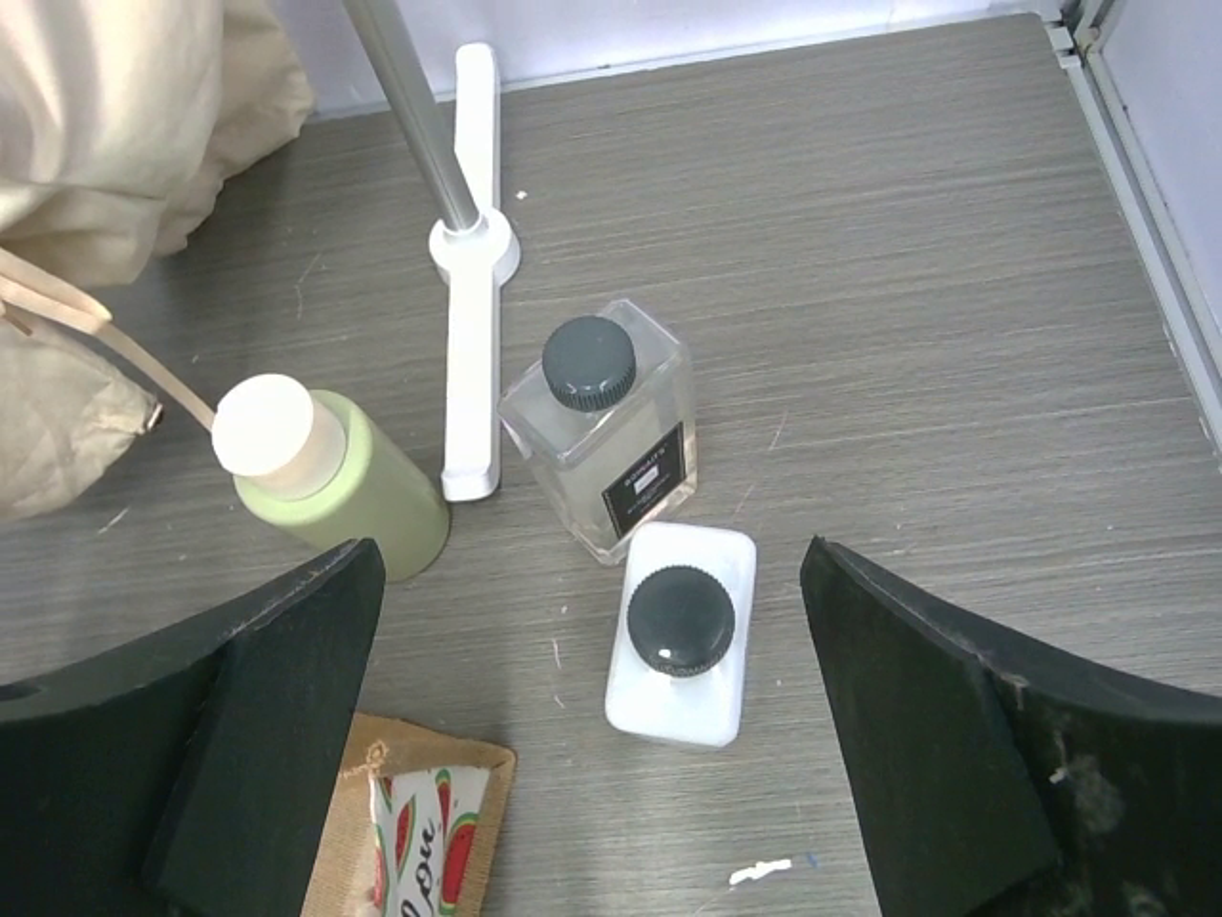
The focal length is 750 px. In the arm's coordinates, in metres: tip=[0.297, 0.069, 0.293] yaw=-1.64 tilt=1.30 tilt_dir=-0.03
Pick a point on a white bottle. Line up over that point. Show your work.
White bottle: pixel (676, 679)
Going straight down, the gripper lands at: (637, 650)
Error right in the image ≈ 0.012 m
Error up in the image ≈ -0.007 m
Image right, in the arm's axes = (cos(yaw), sin(yaw)) = (cos(-1.64), sin(-1.64)) = (-0.069, -0.998)
Image up, in the arm's axes = (-sin(yaw), cos(yaw)) = (0.998, -0.069)
Move = error right · image right + error up · image up = 0.012 · (-0.069, -0.998) + (-0.007) · (0.998, -0.069) = (-0.008, -0.011) m
New position = tip + move = (0.297, 0.069) + (-0.008, -0.011) = (0.289, 0.058) m
Length of the move = √((-0.008)² + (-0.011)²) = 0.014 m
Lined up before the move (within 0.02 m)? 0.014 < 0.02, so yes
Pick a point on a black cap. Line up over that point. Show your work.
Black cap: pixel (680, 612)
Going straight down, the gripper lands at: (637, 650)
Error right in the image ≈ 0.014 m
Error up in the image ≈ 0.011 m
Image right, in the arm's axes = (cos(yaw), sin(yaw)) = (cos(-1.64), sin(-1.64)) = (-0.069, -0.998)
Image up, in the arm's axes = (-sin(yaw), cos(yaw)) = (0.998, -0.069)
Move = error right · image right + error up · image up = 0.014 · (-0.069, -0.998) + 0.011 · (0.998, -0.069) = (0.010, -0.015) m
New position = tip + move = (0.297, 0.069) + (0.010, -0.015) = (0.307, 0.054) m
Length of the move = √(0.010² + (-0.015)²) = 0.018 m
Lined up before the move (within 0.02 m)? 0.018 < 0.02, so yes
